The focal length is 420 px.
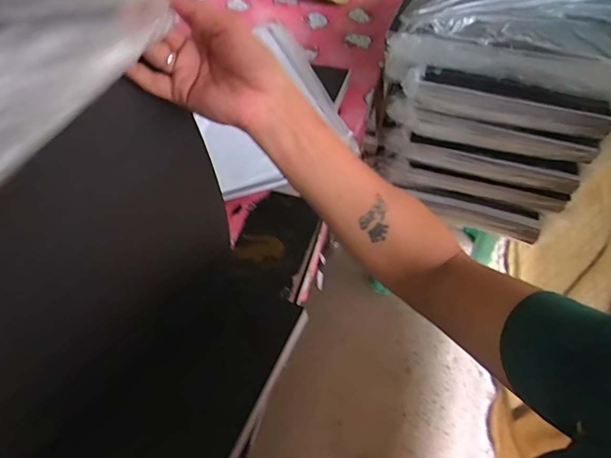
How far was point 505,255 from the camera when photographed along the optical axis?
180.0 centimetres

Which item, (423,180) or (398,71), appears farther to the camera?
(423,180)

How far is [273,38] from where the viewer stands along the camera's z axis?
108.6 cm

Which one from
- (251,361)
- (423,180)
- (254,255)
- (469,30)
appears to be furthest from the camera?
(423,180)

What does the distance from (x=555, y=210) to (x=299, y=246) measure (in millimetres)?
780

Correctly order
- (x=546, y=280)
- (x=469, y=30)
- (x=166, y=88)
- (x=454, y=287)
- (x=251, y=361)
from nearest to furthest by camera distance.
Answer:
(x=166, y=88) → (x=454, y=287) → (x=251, y=361) → (x=469, y=30) → (x=546, y=280)

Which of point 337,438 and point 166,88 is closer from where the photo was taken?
point 166,88

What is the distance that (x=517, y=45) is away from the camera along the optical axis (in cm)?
88.5

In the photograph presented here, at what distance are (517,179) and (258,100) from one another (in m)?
0.90

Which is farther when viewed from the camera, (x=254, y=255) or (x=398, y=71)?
(x=398, y=71)

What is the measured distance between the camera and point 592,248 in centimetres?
125.1

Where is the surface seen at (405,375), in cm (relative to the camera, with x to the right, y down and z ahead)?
(35.7, 52.0, 152.4)

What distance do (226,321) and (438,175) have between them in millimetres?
702

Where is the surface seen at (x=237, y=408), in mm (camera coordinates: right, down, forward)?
(-98, 260, 630)

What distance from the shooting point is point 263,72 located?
1.066 ft

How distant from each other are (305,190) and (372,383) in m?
1.31

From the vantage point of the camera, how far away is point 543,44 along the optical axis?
92.1cm

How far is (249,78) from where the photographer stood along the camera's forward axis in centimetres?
32.5

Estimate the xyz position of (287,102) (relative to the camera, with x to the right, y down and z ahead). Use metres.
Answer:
(-0.014, -0.101, 0.338)

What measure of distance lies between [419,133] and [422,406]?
980 mm

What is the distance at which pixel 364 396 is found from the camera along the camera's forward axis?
151.1cm

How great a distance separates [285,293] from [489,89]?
63.9 cm

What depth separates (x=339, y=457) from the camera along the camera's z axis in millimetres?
1428
